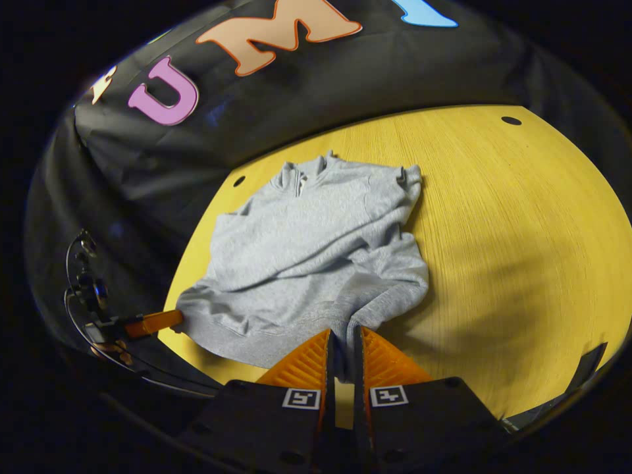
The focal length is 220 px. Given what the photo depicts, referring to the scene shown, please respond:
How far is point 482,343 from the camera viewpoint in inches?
5.61

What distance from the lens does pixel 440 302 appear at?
0.197 metres

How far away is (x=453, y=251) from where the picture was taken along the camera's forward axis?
221 millimetres

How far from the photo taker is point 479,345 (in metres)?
0.143

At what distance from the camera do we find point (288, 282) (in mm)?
304

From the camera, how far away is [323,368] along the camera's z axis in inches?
3.52

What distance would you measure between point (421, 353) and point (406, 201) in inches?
8.28

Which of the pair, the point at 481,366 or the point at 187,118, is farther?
the point at 187,118

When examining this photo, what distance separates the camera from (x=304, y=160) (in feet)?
1.743

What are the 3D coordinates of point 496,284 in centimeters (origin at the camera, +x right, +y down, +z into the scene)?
(20.1, 6.1, 16.9)

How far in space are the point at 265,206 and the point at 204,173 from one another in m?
0.422

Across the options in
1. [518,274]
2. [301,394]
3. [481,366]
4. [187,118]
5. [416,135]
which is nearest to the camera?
[301,394]

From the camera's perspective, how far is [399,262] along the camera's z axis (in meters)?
0.229

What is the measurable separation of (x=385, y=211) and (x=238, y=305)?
0.285 meters

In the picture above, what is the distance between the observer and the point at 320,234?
11.70 inches

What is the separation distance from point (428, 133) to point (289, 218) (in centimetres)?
36.8

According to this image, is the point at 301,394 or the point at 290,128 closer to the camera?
the point at 301,394

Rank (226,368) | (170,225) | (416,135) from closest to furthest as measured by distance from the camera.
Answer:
(226,368) < (416,135) < (170,225)

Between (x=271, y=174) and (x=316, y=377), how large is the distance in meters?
0.577

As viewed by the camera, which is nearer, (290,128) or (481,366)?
(481,366)

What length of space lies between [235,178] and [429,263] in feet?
2.302

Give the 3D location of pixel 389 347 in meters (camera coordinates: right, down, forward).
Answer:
(0.041, 0.074, 0.103)

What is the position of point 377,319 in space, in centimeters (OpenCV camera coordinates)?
(4.6, 7.3, 14.8)
